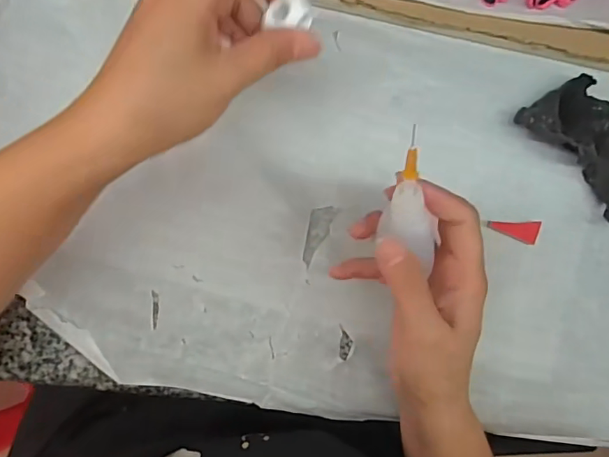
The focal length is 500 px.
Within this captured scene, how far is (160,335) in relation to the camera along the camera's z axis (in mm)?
309

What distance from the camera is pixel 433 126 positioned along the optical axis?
0.331 meters

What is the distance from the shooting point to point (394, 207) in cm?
24.2

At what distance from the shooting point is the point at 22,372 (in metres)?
0.303

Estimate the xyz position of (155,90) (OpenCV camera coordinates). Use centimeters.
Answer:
(-5.9, -5.5, 20.5)

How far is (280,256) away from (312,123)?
0.089 meters

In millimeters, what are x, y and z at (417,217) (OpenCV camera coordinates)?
(56, -5, 241)

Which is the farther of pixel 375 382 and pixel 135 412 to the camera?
pixel 135 412

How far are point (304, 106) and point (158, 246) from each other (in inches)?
4.99

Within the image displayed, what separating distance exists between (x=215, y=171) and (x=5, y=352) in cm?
16.1

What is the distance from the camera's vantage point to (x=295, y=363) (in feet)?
1.026

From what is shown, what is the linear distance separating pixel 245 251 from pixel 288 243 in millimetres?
27

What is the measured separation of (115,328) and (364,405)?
161 mm

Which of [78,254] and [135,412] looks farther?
[135,412]

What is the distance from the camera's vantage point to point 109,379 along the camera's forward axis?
30.5 cm

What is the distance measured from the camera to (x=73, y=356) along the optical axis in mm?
306

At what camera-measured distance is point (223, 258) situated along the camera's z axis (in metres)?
0.312

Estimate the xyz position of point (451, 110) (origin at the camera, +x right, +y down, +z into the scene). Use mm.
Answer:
(99, -79, 332)

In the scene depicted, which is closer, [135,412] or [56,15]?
[56,15]

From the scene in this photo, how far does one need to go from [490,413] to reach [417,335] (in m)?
0.123

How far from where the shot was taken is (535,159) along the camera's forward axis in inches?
12.99
